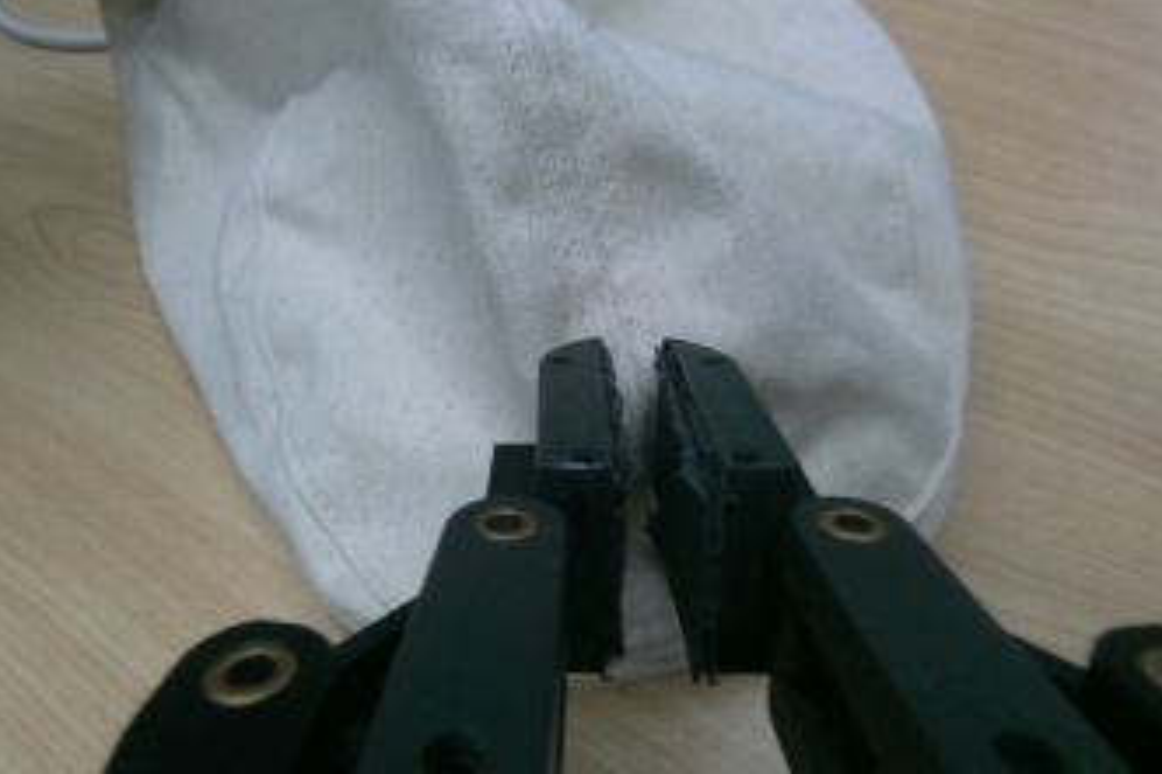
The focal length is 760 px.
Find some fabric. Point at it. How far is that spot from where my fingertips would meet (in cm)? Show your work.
Where the fingertips would meet: at (625, 411), depth ≈ 11.2 cm
Fabric: at (502, 145), depth ≈ 11.6 cm
Ahead = object depth - fingertip depth = 11.6 - 11.2 = 0.4 cm
Right of the fingertips ≈ -1.8 cm
Down from the fingertips ≈ -4.0 cm
Total distance = √(ahead² + right² + down²) = √(0.4² + (-1.8)² + (-4.0)²) = 4.4 cm
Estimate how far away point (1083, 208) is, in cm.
19.3
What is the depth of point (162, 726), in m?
0.050
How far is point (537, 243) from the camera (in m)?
0.118
